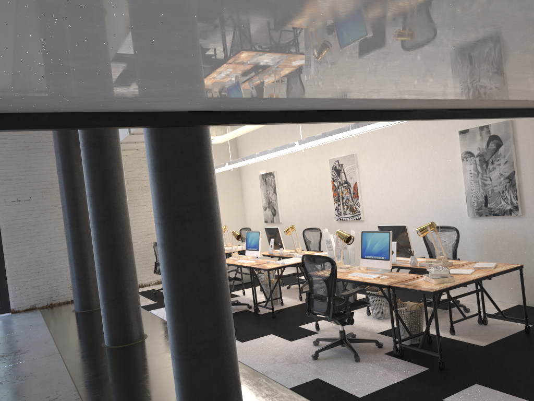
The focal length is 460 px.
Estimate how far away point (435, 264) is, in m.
5.309
